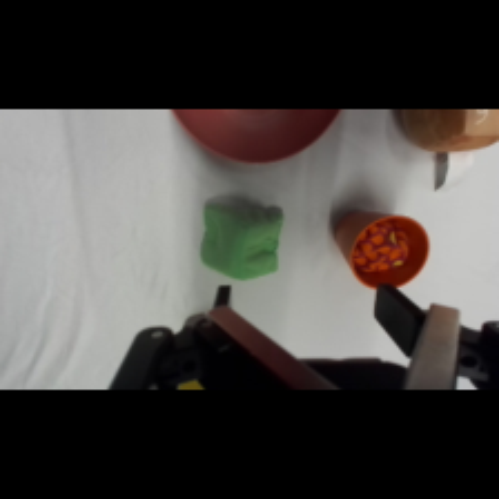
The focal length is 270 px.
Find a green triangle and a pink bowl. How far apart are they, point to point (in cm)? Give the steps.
Green triangle: at (241, 235), depth ≈ 29.7 cm
Pink bowl: at (257, 130), depth ≈ 29.0 cm
Gap in the image plane ≈ 11.4 cm
Depth gap = 29.7 − 29.0 = 0.7 cm
Distance = √(gap in the image plane² + depth gap²) = √(11.4² + 0.7²) = 11.4 cm
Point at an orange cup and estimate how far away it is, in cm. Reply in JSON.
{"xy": [382, 248], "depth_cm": 28.2}
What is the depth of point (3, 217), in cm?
32.2
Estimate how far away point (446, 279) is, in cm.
37.9
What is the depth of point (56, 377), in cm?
40.0
